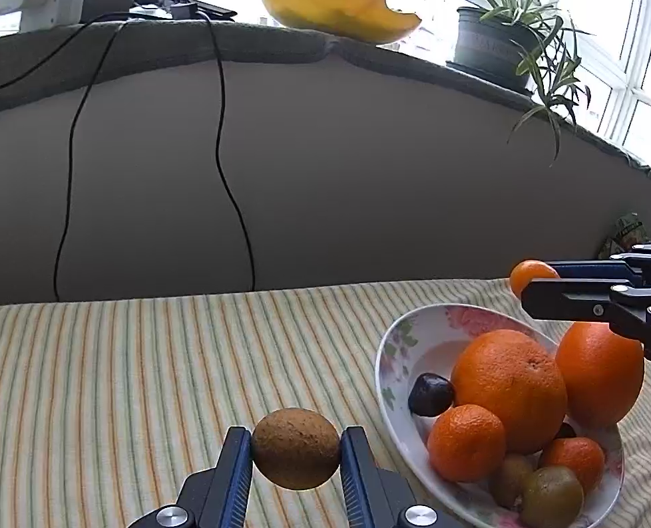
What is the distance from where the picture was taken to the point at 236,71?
1.195 feet

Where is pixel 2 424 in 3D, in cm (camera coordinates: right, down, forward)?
(-17.3, 7.9, 15.7)

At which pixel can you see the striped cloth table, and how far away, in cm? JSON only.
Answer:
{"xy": [38, 425], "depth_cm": 16.5}

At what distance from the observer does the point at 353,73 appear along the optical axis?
41.0 cm

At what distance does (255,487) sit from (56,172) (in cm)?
35.0

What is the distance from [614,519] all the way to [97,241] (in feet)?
1.704

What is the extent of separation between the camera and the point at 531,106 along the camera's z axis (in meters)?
0.508

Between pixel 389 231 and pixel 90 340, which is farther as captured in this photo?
pixel 389 231

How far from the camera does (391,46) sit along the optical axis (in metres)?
0.454

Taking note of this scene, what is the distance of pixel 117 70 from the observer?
12.37 inches

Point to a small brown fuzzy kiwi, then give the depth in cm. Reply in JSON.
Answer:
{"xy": [296, 448], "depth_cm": 10.5}

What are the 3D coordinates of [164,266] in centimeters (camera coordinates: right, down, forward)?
(-18.5, -0.1, 44.8)

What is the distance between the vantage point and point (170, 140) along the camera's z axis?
37.3cm

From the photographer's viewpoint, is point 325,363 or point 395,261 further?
point 395,261

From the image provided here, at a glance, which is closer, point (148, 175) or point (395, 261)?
point (148, 175)

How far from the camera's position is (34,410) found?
6.77 inches

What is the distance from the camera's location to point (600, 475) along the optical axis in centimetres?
16.3

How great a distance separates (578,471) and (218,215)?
16.03 inches

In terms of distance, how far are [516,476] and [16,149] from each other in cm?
47.2
